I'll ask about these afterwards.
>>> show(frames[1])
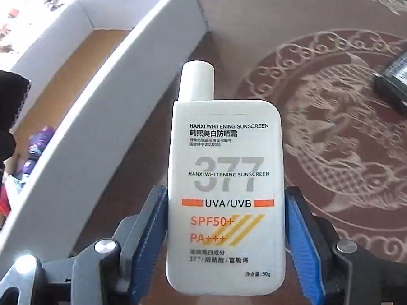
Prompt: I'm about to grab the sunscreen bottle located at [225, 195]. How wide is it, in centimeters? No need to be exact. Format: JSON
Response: {"estimate_cm": 5}

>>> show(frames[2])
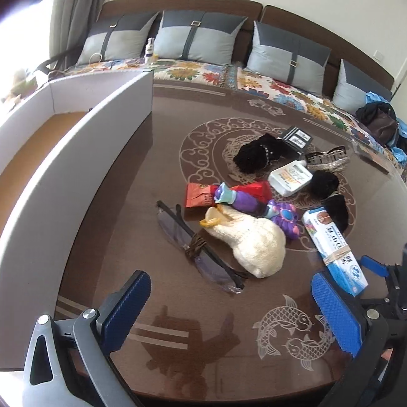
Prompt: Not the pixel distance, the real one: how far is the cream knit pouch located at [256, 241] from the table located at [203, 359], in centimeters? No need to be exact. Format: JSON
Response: {"estimate_cm": 14}

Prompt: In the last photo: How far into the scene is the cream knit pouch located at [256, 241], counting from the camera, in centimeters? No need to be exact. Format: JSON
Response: {"estimate_cm": 19}

